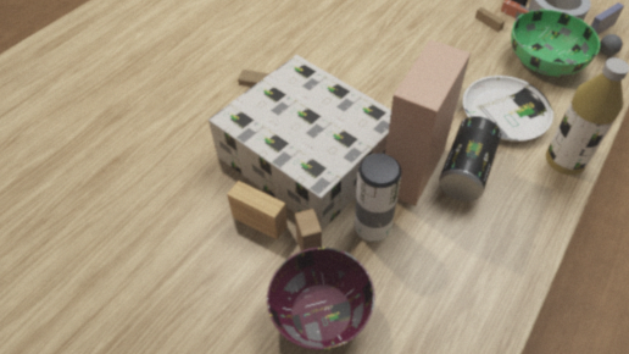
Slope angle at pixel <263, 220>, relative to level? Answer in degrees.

89

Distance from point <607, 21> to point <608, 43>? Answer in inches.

3.0

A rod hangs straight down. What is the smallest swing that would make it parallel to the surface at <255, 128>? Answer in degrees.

90

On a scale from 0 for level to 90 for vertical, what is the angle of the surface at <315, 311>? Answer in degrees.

0

